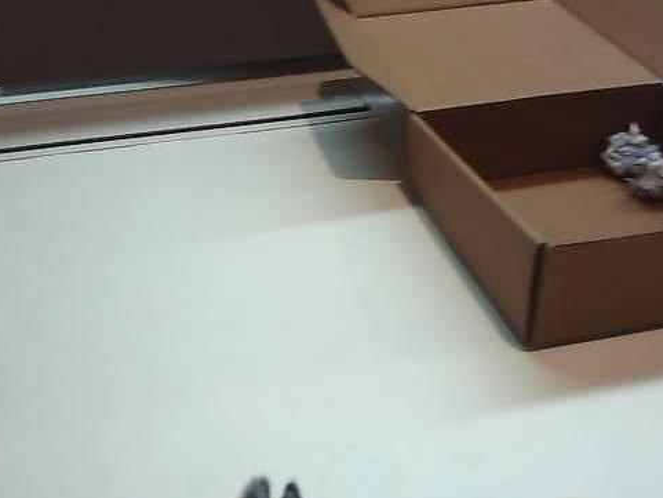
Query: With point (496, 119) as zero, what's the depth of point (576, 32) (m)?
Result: Around 0.099 m deeper.
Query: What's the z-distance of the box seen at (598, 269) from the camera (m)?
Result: 0.296 m, roughly.
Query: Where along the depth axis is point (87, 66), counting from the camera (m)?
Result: Point (87, 66) sits about 0.676 m away.
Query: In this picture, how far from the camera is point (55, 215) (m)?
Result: It's 0.466 m away.
